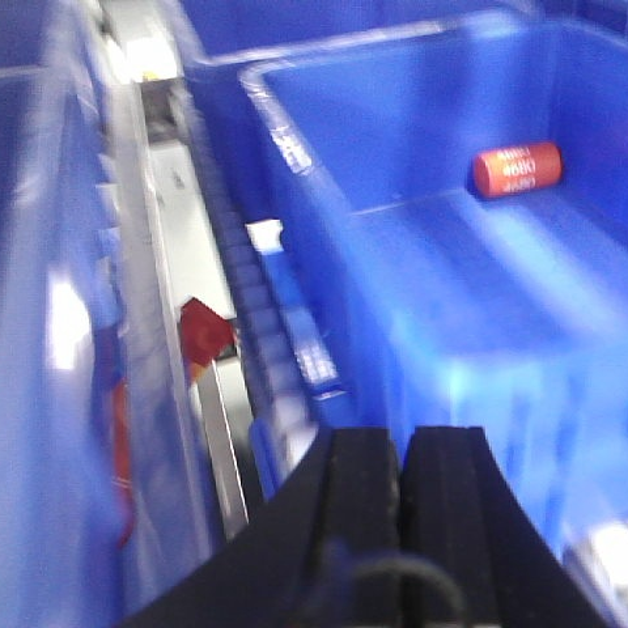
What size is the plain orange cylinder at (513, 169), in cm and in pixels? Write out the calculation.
Physical span ~ 8.9 cm
Endpoints: (473, 177), (561, 160)
Span in the image = sqrt((561 - 473)**2 + (177 - 160)**2) = 90 px
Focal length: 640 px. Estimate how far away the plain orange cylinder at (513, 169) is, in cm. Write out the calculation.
Depth = focal length * physical span / span in the image = 640 * 8.9 / 90 = 63.3 cm
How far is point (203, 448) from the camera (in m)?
0.403
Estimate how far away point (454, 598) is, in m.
0.074
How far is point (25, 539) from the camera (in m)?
0.162
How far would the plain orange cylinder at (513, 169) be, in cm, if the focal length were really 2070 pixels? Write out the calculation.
Depth = focal length * physical span / span in the image = 2070 * 8.9 / 90 = 204.7 cm
